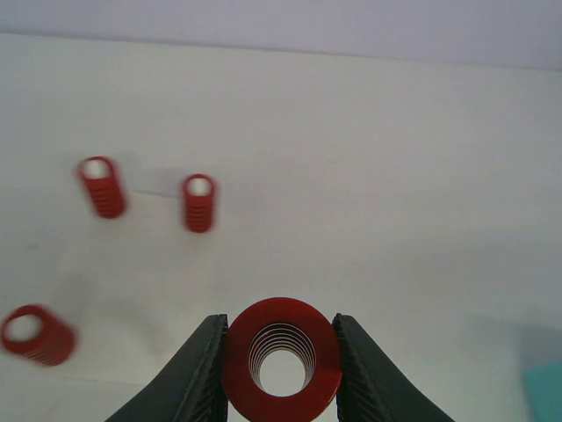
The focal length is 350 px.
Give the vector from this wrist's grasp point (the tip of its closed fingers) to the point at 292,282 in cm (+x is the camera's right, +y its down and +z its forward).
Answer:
(1.1, 2.9, 22.7)

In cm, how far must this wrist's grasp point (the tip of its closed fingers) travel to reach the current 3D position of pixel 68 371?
23.3

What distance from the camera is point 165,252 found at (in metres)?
0.303

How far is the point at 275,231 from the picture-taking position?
1.136 feet

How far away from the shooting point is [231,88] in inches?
17.37

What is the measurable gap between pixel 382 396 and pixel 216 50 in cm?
49.9

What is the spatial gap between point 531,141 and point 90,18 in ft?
2.098

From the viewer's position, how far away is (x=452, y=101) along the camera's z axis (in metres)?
0.525

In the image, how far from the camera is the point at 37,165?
0.331 metres

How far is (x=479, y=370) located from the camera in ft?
1.032

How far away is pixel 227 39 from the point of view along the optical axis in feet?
1.582

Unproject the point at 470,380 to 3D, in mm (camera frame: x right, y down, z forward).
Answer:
(172, 149, 308)

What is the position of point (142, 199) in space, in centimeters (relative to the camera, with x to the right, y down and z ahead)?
(-12.9, -1.5, 32.4)

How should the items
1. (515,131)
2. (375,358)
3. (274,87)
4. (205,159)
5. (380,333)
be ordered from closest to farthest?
1. (375,358)
2. (380,333)
3. (205,159)
4. (274,87)
5. (515,131)

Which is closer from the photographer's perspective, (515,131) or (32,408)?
(32,408)

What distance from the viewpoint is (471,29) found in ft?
1.731

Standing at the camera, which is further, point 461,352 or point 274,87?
point 274,87

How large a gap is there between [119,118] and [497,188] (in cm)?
47.1

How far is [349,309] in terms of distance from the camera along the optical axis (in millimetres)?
319

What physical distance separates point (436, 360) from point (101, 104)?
437 millimetres

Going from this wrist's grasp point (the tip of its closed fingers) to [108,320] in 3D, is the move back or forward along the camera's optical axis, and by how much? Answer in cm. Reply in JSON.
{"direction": "forward", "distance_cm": 17.2}

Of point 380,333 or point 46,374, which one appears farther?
point 380,333

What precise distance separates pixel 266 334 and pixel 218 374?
1.4 cm

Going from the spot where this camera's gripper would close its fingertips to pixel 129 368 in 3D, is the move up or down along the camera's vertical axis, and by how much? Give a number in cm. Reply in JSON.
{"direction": "down", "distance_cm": 8.2}

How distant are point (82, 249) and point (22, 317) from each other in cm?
9.4

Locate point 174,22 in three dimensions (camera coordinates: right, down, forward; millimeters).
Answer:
(-139, -253, 450)

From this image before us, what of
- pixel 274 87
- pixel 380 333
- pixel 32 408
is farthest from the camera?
pixel 274 87
